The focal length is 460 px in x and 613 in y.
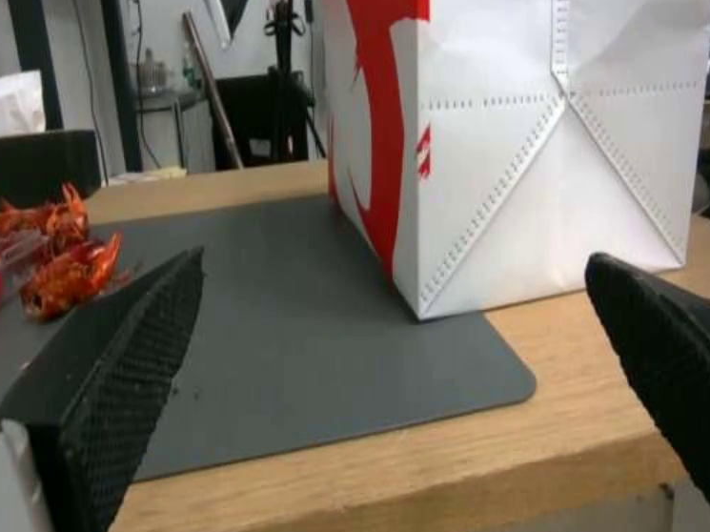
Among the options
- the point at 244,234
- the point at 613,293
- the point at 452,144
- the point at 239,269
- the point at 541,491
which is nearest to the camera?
the point at 613,293

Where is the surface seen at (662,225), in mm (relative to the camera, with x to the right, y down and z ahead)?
(201, -20, 300)

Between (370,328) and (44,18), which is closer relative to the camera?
(370,328)

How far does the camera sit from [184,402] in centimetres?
23.1

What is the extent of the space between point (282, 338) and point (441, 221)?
0.11m

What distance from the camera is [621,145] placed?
281 millimetres

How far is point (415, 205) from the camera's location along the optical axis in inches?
10.18

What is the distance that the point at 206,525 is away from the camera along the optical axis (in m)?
0.17

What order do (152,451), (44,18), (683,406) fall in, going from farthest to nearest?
(44,18) > (152,451) > (683,406)

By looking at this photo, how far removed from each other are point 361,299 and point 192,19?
2.76m

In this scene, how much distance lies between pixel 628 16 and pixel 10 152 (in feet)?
2.42

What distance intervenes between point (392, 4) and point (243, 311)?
172 millimetres

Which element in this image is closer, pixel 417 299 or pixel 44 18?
pixel 417 299

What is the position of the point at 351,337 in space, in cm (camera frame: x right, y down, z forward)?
(-0.2, 3.1, 26.7)

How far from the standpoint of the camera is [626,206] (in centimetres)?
29.0

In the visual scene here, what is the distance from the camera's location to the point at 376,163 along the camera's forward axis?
0.31m

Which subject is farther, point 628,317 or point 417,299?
point 417,299

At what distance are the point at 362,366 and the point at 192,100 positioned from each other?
2.27 m

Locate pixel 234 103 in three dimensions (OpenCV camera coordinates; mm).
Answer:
(-727, -741, 2787)

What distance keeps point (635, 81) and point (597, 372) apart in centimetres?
14.3

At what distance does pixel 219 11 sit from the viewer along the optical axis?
121.1cm

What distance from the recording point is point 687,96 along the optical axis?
0.29 metres

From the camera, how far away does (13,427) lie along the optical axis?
0.07 m
